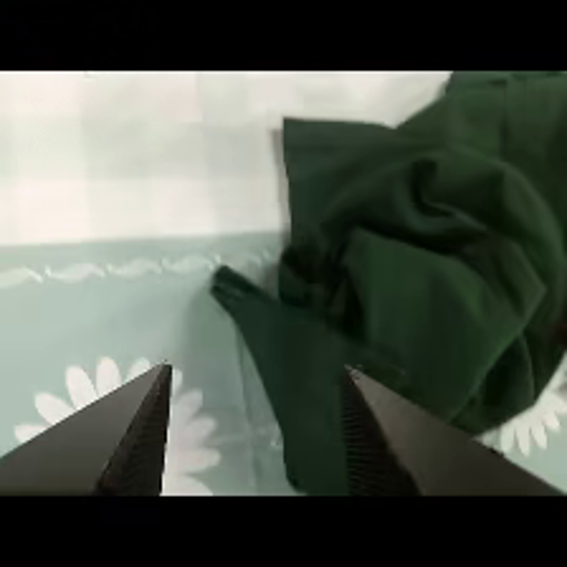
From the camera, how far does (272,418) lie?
0.389 m

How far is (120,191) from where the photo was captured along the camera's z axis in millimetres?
371

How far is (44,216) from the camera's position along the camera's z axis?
0.350m

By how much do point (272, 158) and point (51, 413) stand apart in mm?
218

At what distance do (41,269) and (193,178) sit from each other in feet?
0.366

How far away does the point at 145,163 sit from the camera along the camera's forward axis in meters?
0.380

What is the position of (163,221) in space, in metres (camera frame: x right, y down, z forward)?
(-0.063, -0.045, 0.379)

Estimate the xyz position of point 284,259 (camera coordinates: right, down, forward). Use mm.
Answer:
(14, -23, 406)

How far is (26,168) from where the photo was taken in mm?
350

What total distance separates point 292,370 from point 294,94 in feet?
0.646

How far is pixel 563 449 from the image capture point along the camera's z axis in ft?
1.605

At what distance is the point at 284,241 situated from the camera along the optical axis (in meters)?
0.412

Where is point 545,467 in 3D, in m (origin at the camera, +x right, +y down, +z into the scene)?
(0.221, 0.137, 0.478)

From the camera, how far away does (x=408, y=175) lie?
42.1 cm

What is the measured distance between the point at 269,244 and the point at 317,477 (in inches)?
6.06

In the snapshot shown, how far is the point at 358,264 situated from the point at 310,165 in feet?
0.260

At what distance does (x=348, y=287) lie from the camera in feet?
1.362
